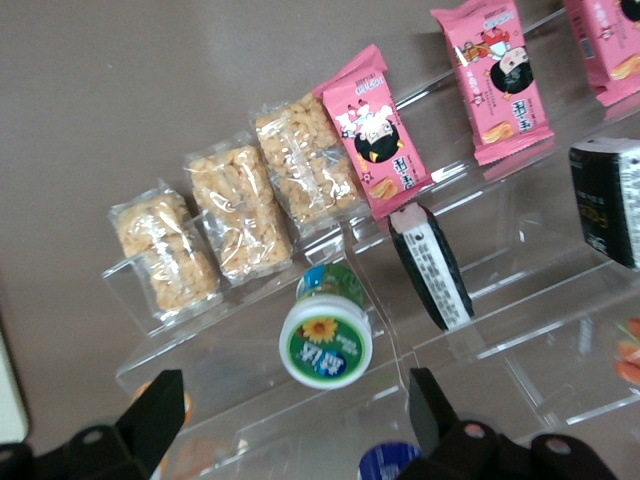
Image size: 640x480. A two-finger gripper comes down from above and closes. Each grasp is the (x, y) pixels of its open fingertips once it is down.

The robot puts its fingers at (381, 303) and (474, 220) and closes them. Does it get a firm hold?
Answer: No

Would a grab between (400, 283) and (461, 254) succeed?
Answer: Yes

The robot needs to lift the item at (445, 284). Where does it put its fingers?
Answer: [[393, 279], [464, 247]]

